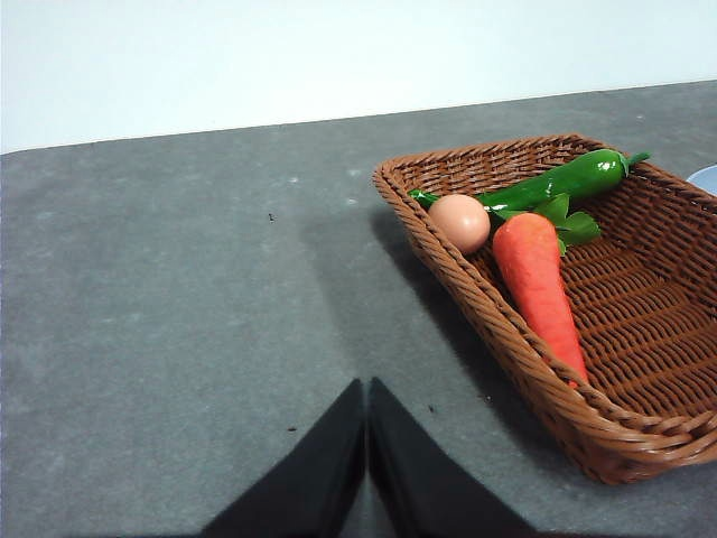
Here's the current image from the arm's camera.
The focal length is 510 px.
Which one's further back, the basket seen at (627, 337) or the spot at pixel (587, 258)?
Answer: The spot at pixel (587, 258).
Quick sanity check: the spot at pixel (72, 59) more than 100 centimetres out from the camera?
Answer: No.
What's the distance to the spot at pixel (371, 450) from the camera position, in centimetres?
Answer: 11.1 centimetres.
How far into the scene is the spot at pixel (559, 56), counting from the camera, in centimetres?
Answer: 73.1 centimetres.
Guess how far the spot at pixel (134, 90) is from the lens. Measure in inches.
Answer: 24.7 inches.
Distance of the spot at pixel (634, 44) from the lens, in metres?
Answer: 0.746 metres.
